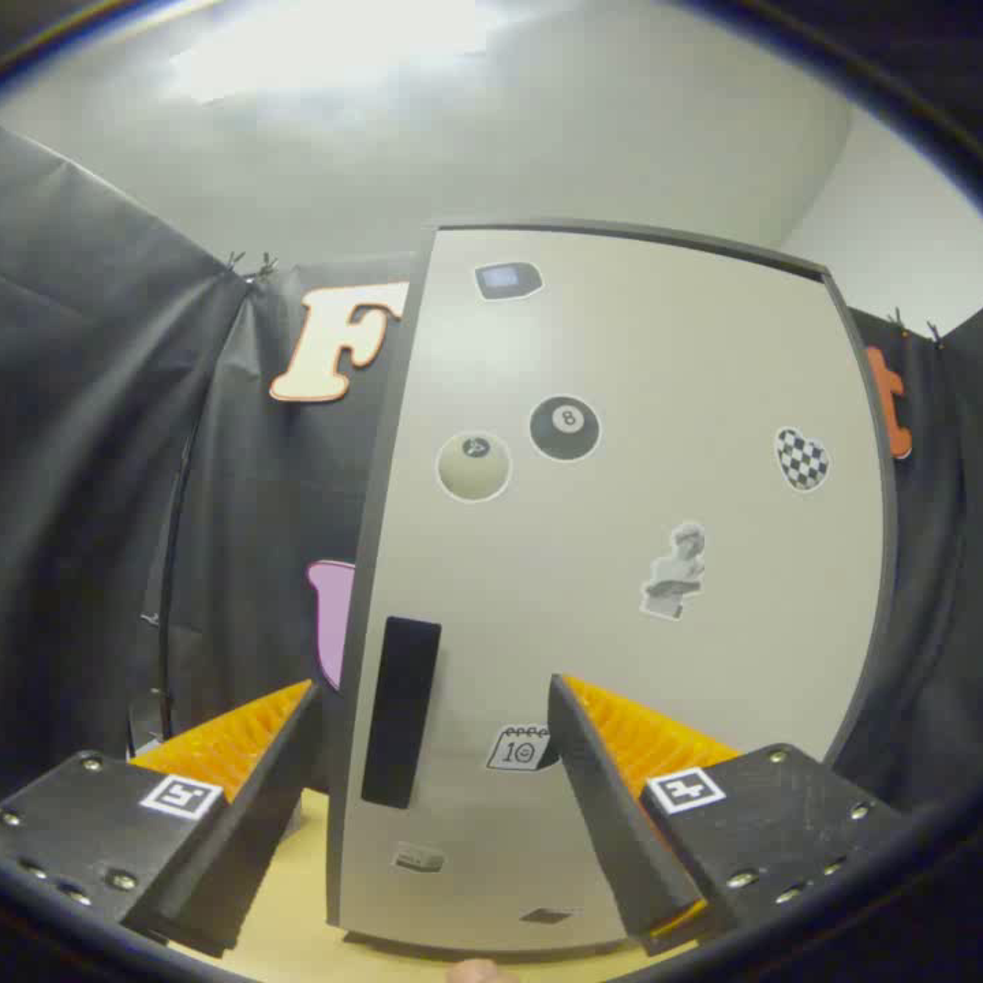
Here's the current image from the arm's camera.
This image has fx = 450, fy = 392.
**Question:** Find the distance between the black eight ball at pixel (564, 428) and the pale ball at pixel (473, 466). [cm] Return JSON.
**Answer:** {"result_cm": 5.9}

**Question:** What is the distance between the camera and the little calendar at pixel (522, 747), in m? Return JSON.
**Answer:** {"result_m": 0.216}

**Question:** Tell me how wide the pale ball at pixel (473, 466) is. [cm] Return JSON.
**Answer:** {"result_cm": 4.2}

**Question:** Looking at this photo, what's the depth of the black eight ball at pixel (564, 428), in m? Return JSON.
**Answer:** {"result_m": 0.247}

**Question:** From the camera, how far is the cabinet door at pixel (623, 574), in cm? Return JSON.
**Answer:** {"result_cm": 22.6}

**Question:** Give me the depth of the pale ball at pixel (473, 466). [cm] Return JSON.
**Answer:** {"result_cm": 25.4}

